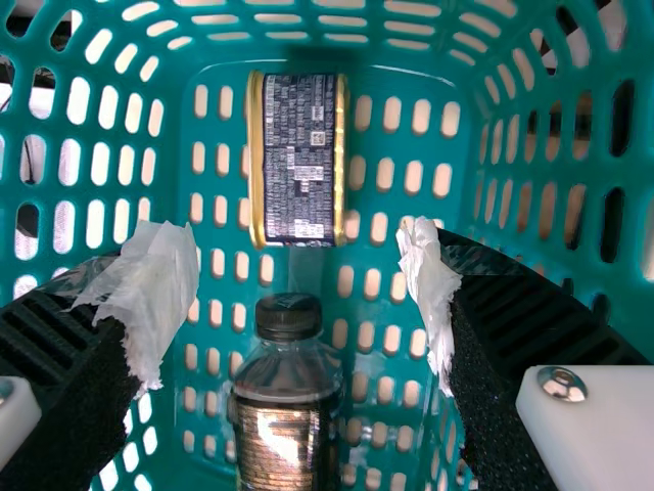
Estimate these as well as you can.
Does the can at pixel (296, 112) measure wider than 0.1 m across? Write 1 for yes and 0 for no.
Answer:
0
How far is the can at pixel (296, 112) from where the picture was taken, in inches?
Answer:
~8.0 in.
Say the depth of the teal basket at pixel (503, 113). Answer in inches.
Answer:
~7.9 in.
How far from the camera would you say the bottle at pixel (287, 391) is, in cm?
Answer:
~21.7 cm.
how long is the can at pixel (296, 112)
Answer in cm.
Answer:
~8.8 cm.
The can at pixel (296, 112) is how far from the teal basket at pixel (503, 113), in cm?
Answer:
~10.4 cm.
